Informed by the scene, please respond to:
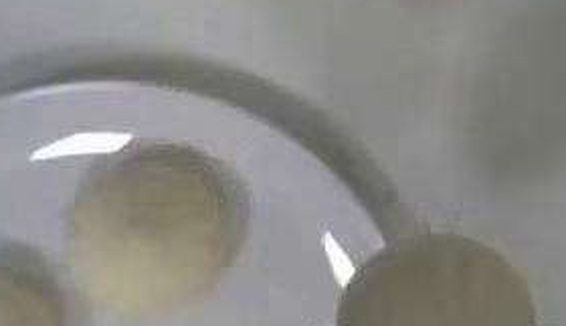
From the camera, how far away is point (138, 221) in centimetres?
38.3

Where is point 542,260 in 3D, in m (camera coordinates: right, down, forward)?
(0.173, 0.065, 0.419)

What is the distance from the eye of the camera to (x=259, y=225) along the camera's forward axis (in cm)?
38.7

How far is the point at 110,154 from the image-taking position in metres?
0.377

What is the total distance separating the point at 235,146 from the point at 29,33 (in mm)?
126

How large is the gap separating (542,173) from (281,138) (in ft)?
0.579

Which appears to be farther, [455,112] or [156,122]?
[455,112]

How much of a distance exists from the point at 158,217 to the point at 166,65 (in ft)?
0.285

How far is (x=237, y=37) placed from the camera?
15.96 inches

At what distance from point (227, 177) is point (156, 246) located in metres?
0.054

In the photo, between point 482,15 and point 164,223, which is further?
point 482,15

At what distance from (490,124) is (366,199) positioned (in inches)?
3.83

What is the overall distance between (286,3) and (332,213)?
0.428 ft

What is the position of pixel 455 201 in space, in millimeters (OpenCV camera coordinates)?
(111, 25, 415)

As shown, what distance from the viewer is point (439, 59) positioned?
0.420m

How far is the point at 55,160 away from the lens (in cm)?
37.3

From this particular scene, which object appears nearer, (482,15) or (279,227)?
(279,227)

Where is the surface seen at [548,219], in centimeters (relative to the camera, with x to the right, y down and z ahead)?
(17.8, 3.8, 42.1)

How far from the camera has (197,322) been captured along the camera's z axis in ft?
1.270

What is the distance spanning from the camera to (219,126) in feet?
1.255

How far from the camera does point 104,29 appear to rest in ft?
1.302
